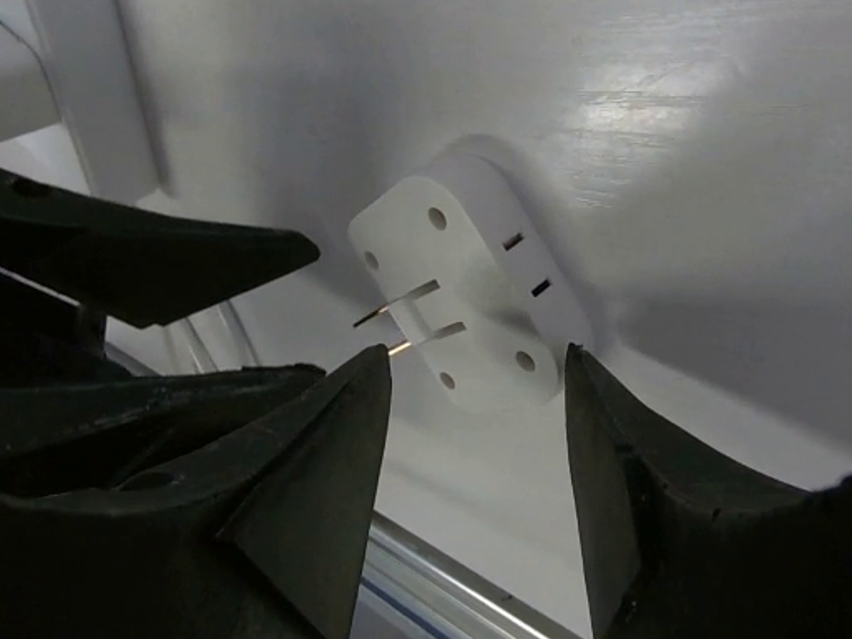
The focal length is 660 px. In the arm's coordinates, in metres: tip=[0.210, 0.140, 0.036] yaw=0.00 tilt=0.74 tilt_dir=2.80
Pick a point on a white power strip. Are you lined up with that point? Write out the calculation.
White power strip: at (469, 276)
Where the gripper would land if lowered straight down: (509, 334)
Gap right in the picture ≈ -0.012 m
Gap up in the picture ≈ 0.012 m
Picture right, in the arm's axes = (cos(yaw), sin(yaw)) = (cos(0.00), sin(0.00)) = (1.000, 0.000)
Picture up, in the arm's axes = (-sin(yaw), cos(yaw)) = (0.000, 1.000)
Move = gap right · picture right + gap up · picture up = -0.012 · (1.000, 0.000) + 0.012 · (0.000, 1.000) = (-0.012, 0.012) m
New position = tip + move = (0.210, 0.140) + (-0.012, 0.012) = (0.198, 0.152) m
Length of the move = √((-0.012)² + 0.012²) = 0.017 m
Lined up (within 0.02 m)? 0.017 < 0.02, so yes
